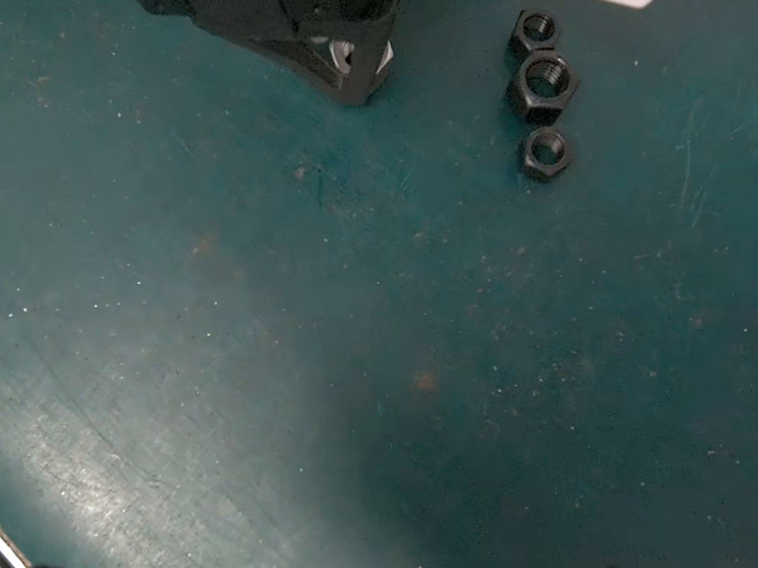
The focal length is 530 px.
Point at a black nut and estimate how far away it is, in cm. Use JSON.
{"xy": [543, 85], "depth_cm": 22.5}
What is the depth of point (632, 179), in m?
0.22
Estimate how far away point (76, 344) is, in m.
0.22
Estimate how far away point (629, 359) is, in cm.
20.3
